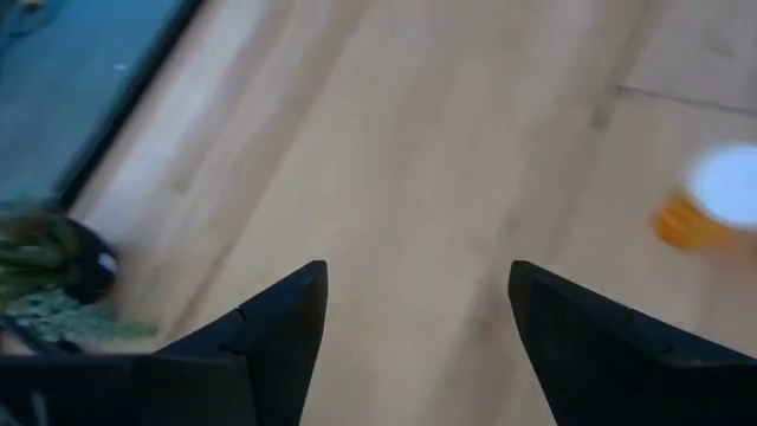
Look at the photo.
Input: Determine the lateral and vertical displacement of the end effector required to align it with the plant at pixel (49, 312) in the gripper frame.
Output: Left: 12.4 in / down: 5.7 in
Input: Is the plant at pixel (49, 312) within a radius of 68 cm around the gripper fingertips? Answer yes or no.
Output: Yes
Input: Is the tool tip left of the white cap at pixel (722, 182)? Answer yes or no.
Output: Yes
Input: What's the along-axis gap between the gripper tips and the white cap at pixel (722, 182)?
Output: About 3.7 in
